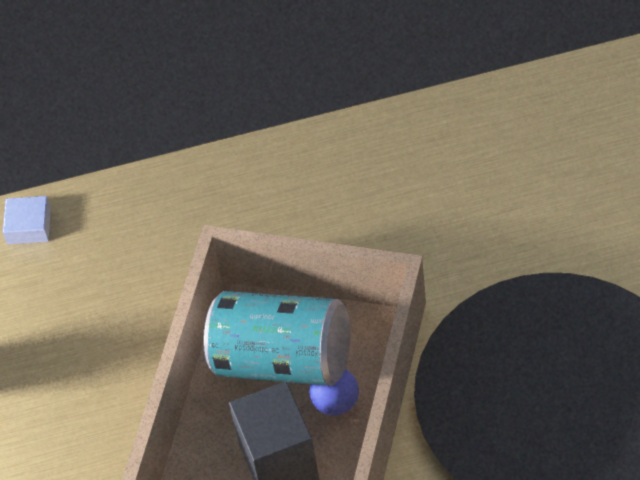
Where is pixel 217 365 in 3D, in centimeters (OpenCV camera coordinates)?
(-8.7, 10.7, 176.5)

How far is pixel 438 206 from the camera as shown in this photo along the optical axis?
1.934m

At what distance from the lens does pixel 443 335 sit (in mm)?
1832

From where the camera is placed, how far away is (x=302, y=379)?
1750 millimetres

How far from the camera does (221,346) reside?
1.754m

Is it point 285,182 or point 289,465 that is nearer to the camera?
point 289,465

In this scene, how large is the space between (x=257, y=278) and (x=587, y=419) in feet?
1.074

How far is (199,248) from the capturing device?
1.838 m

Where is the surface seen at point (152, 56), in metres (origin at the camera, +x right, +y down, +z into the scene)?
(-0.237, -0.260, 2.925)

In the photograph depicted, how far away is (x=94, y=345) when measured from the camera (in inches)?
73.94

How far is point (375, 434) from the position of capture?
5.621 feet

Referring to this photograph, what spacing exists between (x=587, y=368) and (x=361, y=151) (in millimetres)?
323

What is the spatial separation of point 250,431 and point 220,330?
3.63 inches

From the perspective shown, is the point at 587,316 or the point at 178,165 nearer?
the point at 587,316

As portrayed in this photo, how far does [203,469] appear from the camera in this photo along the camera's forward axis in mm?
1791

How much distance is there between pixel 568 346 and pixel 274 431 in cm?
28.7

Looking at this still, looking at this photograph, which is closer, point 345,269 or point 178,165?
point 345,269
